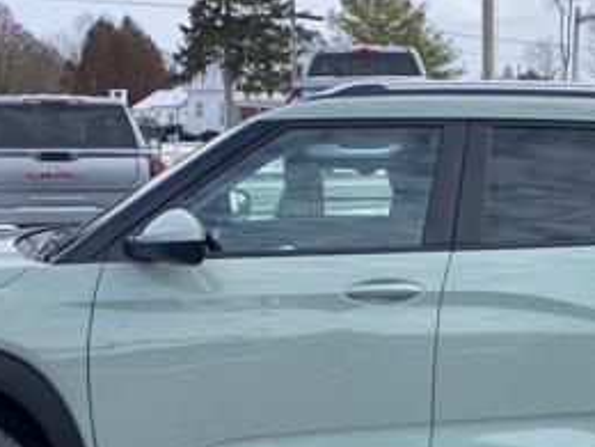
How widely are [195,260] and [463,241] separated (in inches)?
34.1

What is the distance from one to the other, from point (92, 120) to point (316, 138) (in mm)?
6958

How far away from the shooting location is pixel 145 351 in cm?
335

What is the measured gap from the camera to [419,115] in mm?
3570

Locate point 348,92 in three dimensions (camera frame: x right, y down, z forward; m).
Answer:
(0.18, -0.45, 3.68)

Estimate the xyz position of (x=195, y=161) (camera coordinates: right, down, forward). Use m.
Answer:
(-0.34, -0.20, 3.55)

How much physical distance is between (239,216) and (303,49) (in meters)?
59.0

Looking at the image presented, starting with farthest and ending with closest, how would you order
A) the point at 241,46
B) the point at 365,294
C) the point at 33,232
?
the point at 241,46
the point at 33,232
the point at 365,294

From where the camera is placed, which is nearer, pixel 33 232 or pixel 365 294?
pixel 365 294

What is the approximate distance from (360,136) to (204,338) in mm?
867

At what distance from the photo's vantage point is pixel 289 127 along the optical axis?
11.7 feet

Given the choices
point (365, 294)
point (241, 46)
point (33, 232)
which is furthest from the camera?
point (241, 46)

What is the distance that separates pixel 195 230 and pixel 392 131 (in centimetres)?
78

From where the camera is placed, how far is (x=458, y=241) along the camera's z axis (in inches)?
134

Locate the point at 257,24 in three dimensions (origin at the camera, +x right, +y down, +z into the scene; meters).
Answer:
(-2.19, -11.14, 60.86)

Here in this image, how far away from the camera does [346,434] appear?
336 cm

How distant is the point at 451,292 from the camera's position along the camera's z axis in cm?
334

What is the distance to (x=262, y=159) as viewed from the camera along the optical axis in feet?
11.6

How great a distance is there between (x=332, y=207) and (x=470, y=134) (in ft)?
1.73

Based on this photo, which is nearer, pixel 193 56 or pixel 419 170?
pixel 419 170

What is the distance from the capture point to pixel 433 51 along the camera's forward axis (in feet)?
240

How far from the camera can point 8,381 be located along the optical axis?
3.37 metres

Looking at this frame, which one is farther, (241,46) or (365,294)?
(241,46)
